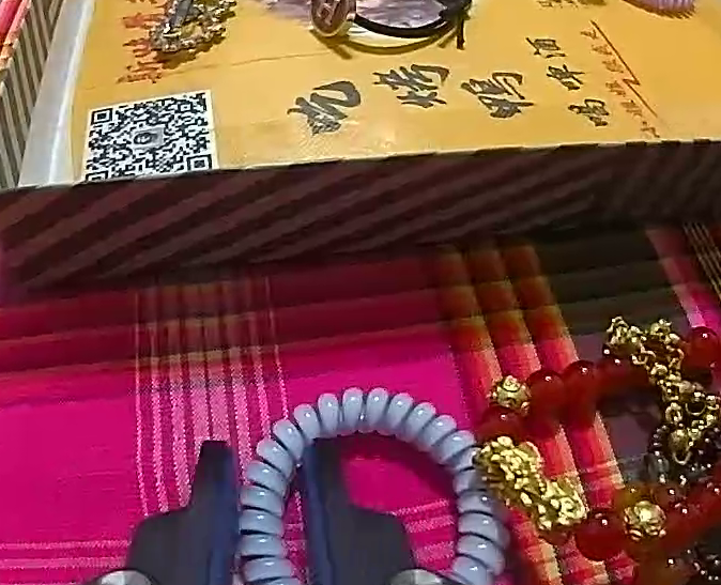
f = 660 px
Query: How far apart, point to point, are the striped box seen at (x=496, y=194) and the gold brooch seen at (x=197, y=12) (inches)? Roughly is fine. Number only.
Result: 5
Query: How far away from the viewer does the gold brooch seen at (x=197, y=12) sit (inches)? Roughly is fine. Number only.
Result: 8
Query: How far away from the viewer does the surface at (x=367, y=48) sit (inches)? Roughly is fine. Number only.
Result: 8
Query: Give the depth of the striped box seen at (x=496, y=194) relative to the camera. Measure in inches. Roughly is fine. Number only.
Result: 6
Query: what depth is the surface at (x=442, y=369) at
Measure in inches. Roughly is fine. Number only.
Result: 6
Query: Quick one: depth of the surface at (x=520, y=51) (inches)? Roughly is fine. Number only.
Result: 9
